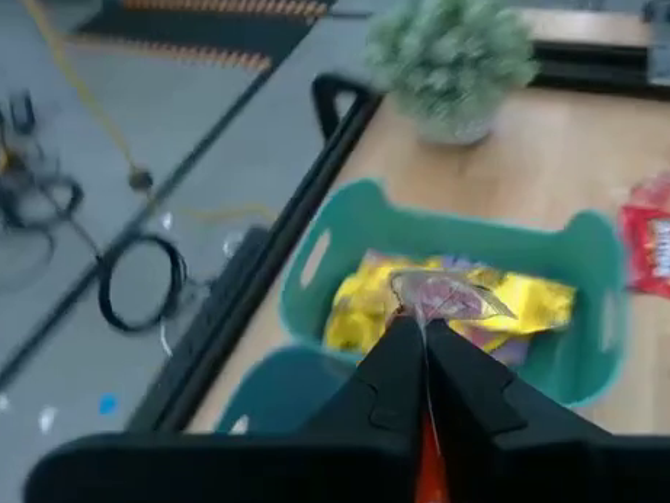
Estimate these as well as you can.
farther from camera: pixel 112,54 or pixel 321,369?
pixel 112,54
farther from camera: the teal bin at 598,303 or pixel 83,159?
pixel 83,159
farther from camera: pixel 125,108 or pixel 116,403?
pixel 125,108
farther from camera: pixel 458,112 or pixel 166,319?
pixel 166,319
